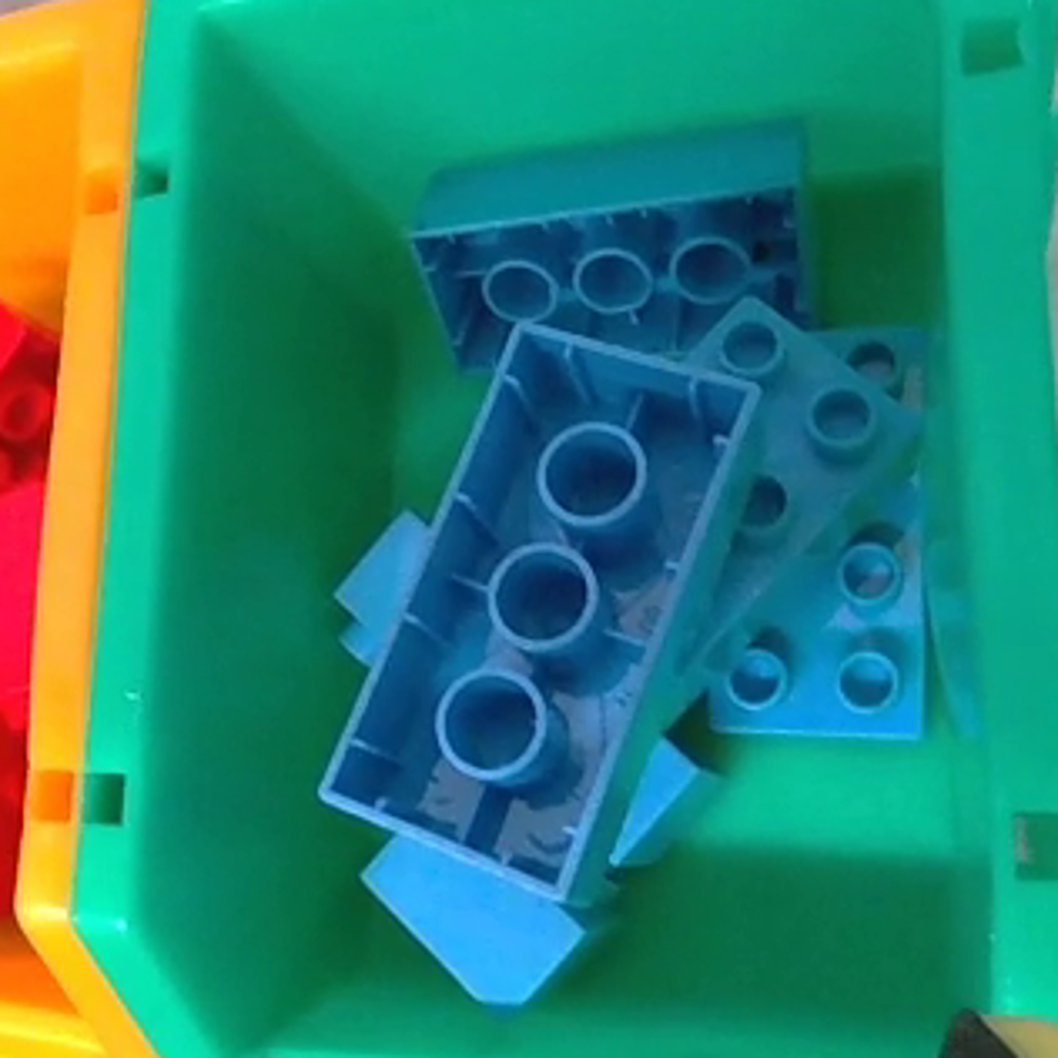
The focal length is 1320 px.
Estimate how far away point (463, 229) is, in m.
0.216
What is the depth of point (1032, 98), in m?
0.146
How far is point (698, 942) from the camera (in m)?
0.217
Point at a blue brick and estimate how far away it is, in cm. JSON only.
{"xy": [631, 246], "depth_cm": 21.4}
